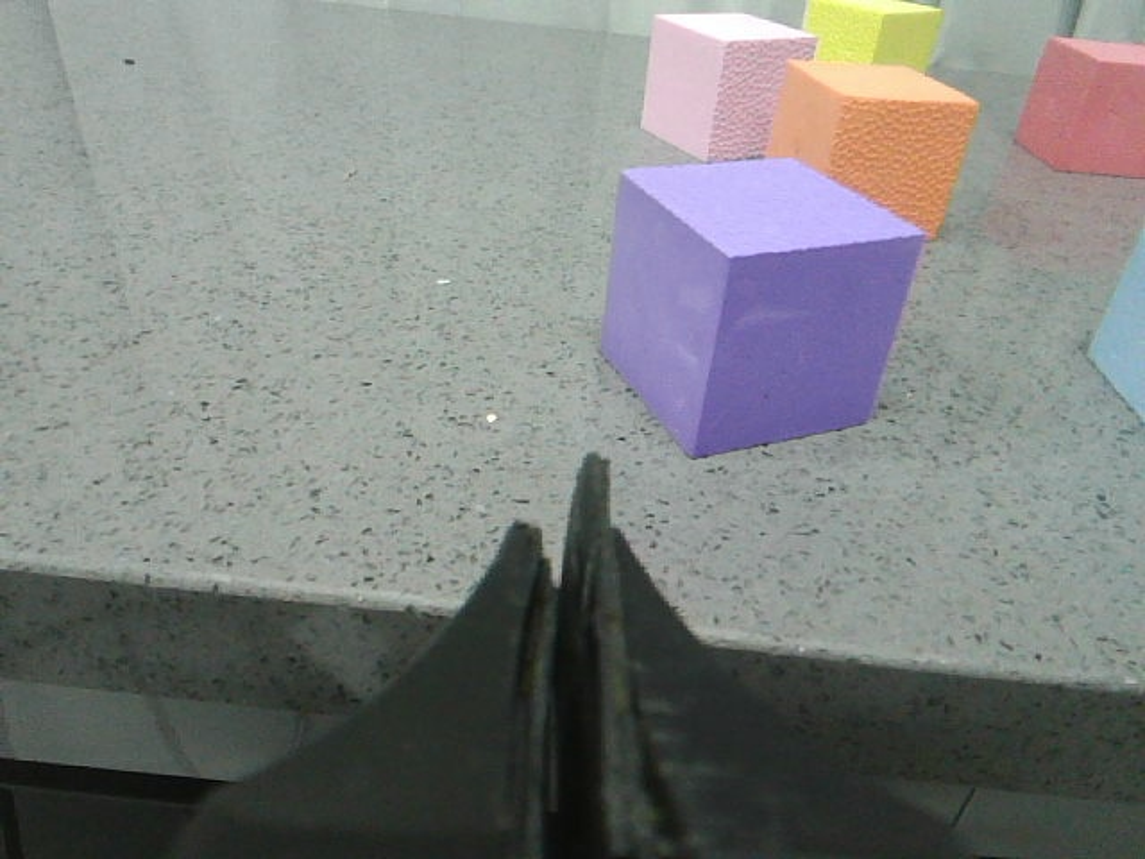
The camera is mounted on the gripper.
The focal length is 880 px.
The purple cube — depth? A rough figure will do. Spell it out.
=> two hundred thirteen millimetres
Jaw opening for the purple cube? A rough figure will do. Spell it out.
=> eighty-three millimetres
